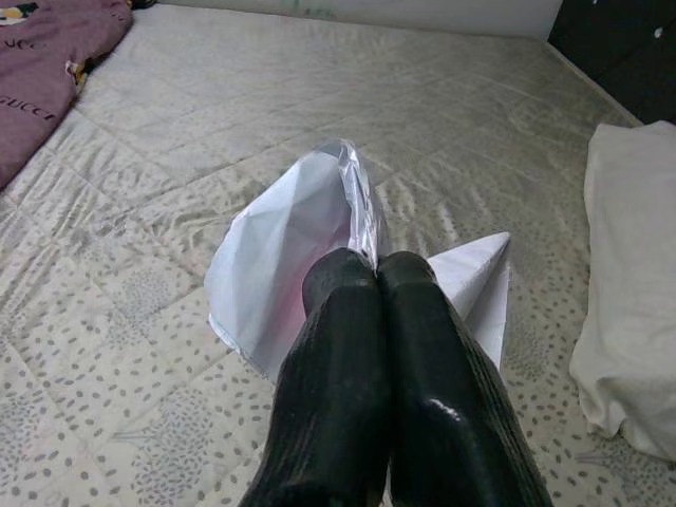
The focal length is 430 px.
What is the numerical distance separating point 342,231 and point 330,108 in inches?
31.83

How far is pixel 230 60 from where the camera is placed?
0.974 m

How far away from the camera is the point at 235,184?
66.6 centimetres

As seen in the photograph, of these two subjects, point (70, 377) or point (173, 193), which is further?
point (173, 193)

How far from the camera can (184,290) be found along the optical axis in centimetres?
51.3

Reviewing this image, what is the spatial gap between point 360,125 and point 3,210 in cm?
59.2

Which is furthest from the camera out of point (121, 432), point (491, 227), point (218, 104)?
point (218, 104)

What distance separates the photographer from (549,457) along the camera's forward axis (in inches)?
16.55

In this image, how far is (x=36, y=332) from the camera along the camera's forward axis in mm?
457

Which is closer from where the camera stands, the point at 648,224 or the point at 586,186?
the point at 648,224

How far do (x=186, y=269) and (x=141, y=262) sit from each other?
0.058 m

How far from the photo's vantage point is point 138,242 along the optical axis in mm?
561

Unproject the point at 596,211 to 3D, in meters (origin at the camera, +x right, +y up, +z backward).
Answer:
(0.400, 0.062, -0.662)

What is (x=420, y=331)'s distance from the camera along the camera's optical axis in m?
0.068

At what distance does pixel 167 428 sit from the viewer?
0.400m

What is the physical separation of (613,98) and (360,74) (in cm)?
63.4

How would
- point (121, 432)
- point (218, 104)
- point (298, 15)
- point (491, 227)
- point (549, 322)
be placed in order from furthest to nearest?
point (298, 15), point (218, 104), point (491, 227), point (549, 322), point (121, 432)

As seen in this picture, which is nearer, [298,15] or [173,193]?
[173,193]

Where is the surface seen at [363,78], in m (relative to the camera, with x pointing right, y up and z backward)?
(0.059, 0.400, -0.989)

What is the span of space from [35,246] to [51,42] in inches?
22.77

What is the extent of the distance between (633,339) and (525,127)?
607 millimetres

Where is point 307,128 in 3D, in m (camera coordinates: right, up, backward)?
(-0.057, 0.231, -0.805)

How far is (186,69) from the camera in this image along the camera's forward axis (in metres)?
0.921
